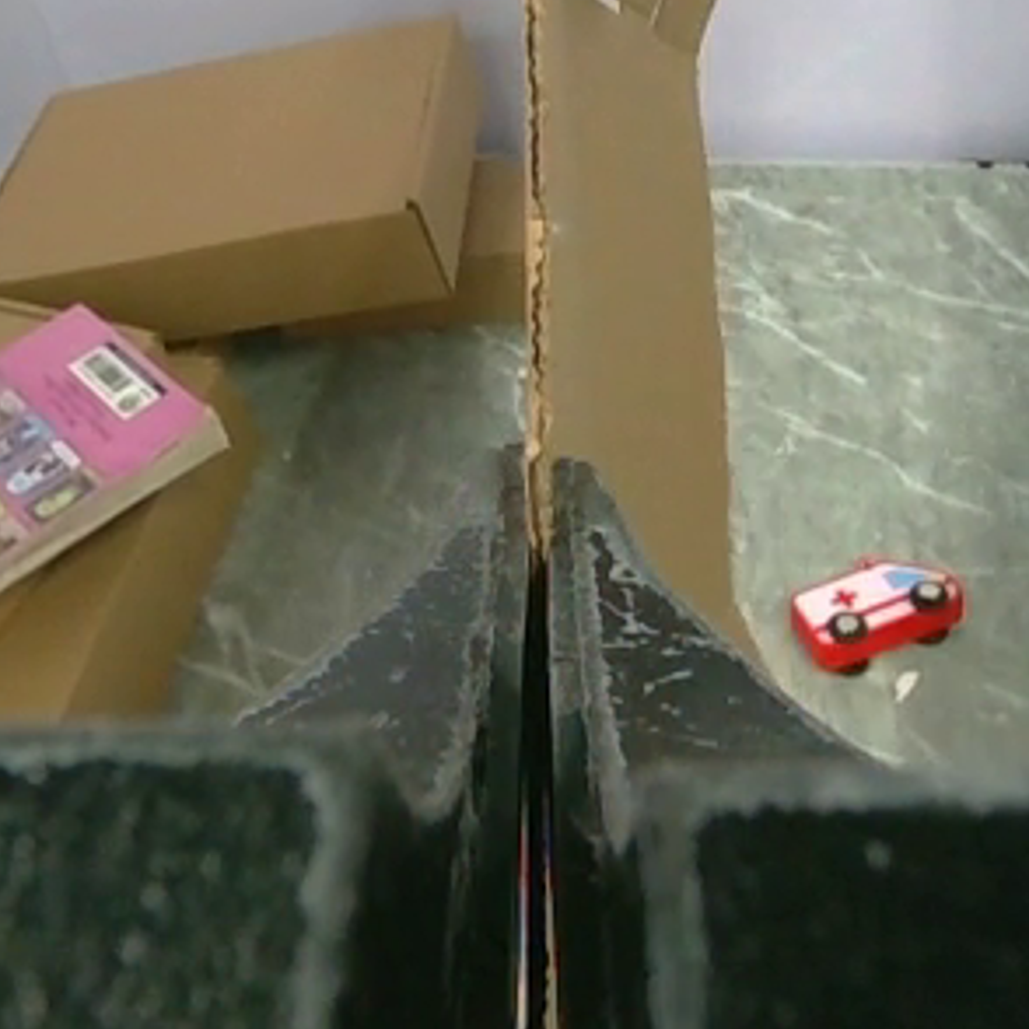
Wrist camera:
Operator: A slot cut to match the width of the box at 267,187 is used for the red toy ambulance. Is the slot too narrow or too wide for it?
Robot: too wide
Operator: Swinging the camera left or right would put the red toy ambulance farther from the centre of view. Which is it?
Robot: left
Operator: Is a leftward sweep from the image centre the one that risks meeting the box at 267,187?
Robot: yes
Operator: When resizing the outline of the red toy ambulance to match the box at 267,187, would a scale factor above 1 be an error?
Robot: no
